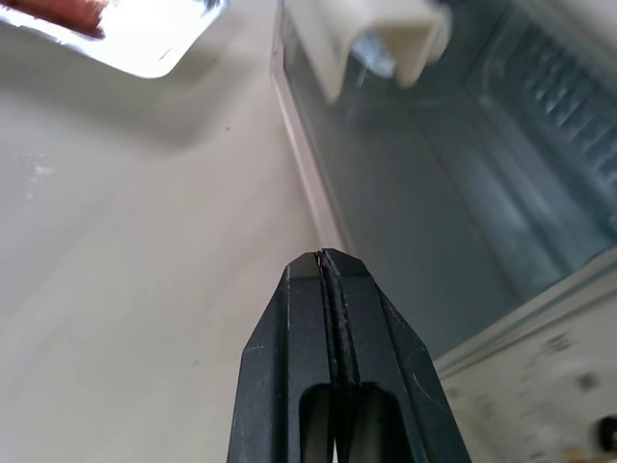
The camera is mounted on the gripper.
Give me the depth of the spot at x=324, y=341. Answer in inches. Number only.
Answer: 2.5
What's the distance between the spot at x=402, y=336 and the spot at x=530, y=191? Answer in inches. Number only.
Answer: 10.3
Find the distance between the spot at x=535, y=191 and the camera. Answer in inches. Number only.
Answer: 10.9
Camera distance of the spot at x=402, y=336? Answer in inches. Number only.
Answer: 2.7
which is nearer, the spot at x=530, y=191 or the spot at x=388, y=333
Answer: spot at x=388, y=333
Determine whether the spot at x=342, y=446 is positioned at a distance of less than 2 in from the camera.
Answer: nope
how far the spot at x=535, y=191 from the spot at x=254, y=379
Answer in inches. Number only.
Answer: 11.2
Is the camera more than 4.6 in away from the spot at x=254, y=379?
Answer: nope
